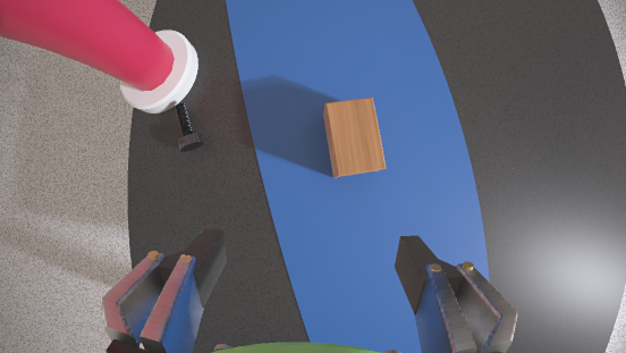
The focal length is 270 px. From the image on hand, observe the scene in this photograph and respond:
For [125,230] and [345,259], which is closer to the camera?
[345,259]

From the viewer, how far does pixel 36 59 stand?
92.7cm

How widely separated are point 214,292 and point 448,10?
40.4 cm

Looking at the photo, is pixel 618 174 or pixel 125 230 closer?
pixel 618 174

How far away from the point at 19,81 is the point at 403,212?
6.992 ft

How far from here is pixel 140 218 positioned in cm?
24.5

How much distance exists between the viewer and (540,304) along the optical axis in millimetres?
245

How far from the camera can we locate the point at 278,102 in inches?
9.80

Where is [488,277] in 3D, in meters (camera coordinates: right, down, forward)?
(0.193, 0.111, 0.245)

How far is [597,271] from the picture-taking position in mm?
247

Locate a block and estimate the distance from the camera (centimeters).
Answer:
(353,136), 20.8 centimeters

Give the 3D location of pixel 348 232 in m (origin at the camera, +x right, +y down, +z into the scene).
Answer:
(0.033, 0.051, 0.246)

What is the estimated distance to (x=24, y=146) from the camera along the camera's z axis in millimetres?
911

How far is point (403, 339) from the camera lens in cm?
24.3

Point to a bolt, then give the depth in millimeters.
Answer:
[188, 139], 225 millimeters

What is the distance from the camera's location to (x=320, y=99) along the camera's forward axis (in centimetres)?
24.9

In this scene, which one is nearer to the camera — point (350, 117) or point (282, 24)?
point (350, 117)

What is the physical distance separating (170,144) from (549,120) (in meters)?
0.45

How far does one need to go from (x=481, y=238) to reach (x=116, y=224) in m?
1.19
